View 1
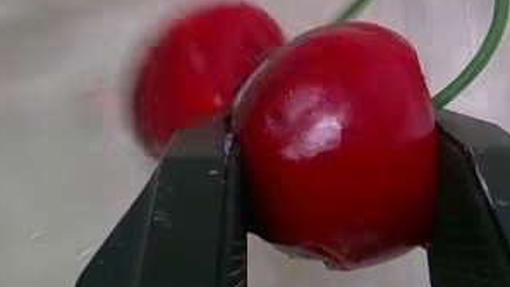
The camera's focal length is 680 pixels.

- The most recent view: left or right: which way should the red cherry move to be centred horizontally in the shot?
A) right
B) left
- B
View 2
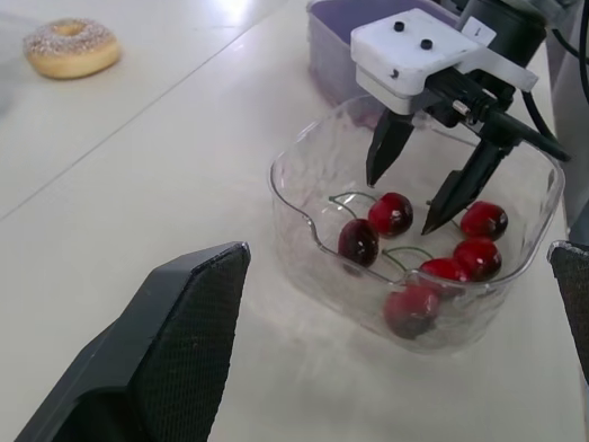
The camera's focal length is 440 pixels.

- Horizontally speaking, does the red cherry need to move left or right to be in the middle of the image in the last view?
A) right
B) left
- B
